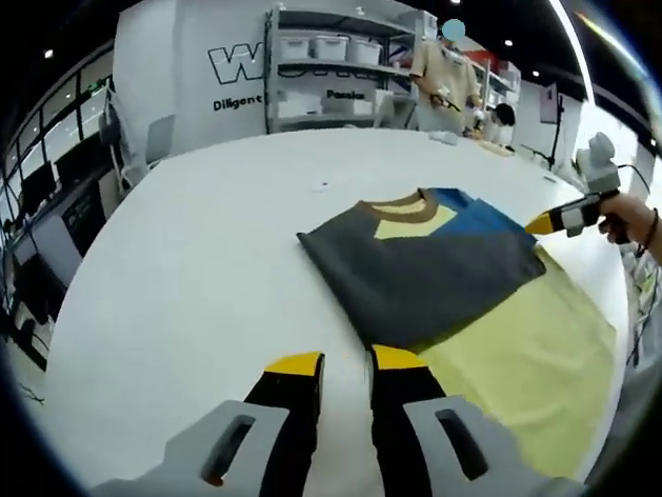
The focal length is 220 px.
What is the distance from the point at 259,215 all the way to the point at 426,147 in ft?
2.179

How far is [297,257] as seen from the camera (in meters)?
0.230

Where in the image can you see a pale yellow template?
(521, 361)

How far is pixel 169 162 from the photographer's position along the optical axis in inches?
23.93

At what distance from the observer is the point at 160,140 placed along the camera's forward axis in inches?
50.64

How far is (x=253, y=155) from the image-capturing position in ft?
1.803

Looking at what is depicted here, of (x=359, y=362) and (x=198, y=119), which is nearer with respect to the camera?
(x=359, y=362)

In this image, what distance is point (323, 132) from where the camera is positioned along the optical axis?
32.01 inches

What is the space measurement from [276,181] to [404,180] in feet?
0.806

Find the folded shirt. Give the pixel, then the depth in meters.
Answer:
[426, 265], 0.214 meters

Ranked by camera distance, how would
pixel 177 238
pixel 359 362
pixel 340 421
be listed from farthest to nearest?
1. pixel 177 238
2. pixel 359 362
3. pixel 340 421

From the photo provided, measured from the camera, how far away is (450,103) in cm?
103.7

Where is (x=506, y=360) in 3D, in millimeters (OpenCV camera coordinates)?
(149, 96, 127)

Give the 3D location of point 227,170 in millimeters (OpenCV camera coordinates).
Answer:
(-241, -182, 459)

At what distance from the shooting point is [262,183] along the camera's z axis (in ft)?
1.252

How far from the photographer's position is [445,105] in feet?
3.494

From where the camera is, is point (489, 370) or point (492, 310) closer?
point (489, 370)

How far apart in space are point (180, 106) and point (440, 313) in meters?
2.609

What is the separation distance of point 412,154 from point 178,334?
0.669 m
